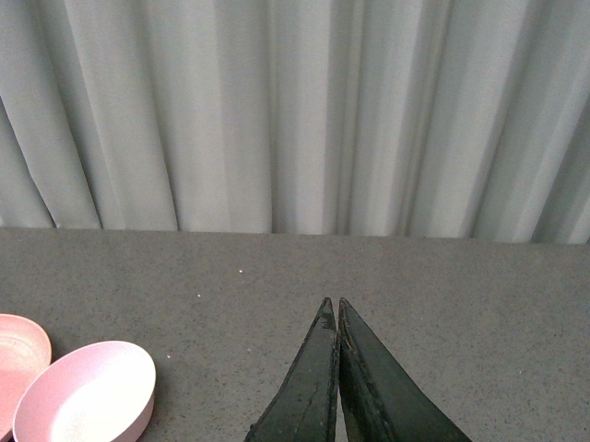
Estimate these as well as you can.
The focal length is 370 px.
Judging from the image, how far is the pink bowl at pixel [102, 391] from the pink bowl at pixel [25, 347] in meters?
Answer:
roughly 0.135 metres
